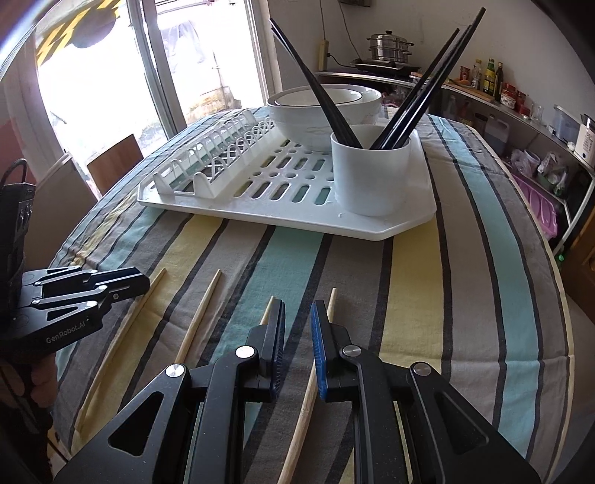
Along the camera's optical axis, how much farther is the spot at pixel <424, 171> than the spot at pixel <152, 365>? No need to be exact. Don't use digits. -> Eighty-one millimetres
Depth to the spot at pixel <314, 328>, please. No need to be exact. Don't use digits. -> Ninety-eight millimetres
Say whether the spot at pixel <367, 126> is located less than 140 millimetres from the camera that shot this. -> No
Find the real distance, not the image one, between the spot at pixel <324, 338> and the spot at pixel <152, 365>. No need to be exact. Don't use digits. -> One hundred thirty-eight millimetres
the depth at the spot at pixel <431, 230>? No need to be exact. Don't use digits. -> One hundred eighty-four millimetres
Say the depth of the spot at pixel <324, 338>. No need to be exact. Don't use digits. -> Eighty-seven millimetres
